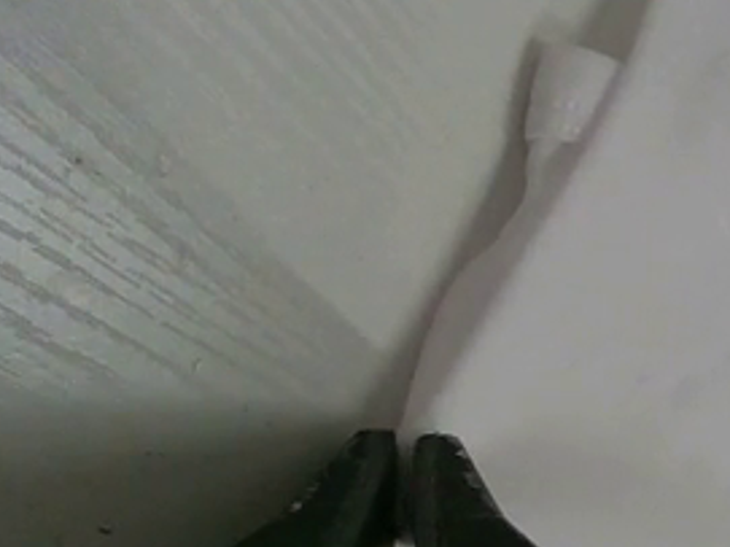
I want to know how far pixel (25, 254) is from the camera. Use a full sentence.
From the viewpoint of this photo, pixel (25, 254) is 11.1 cm away.
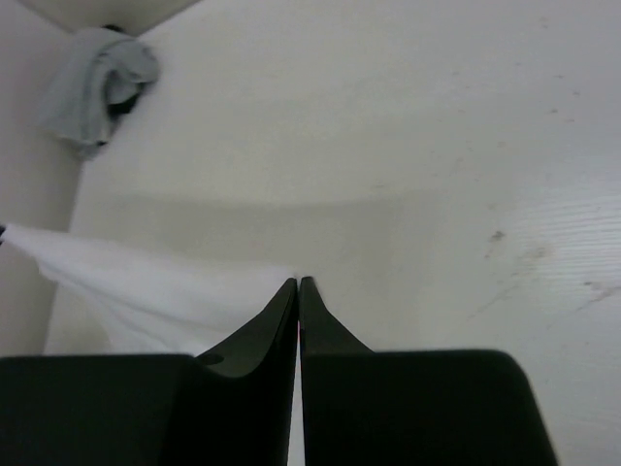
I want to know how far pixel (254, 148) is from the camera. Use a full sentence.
From the viewpoint of this photo, pixel (254, 148) is 47.6 cm away.
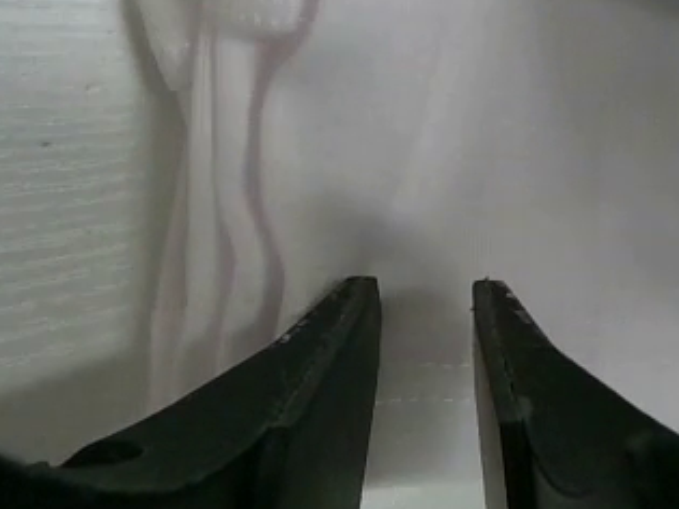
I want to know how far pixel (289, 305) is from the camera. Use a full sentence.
From the viewpoint of this photo, pixel (289, 305) is 14.7 cm away.
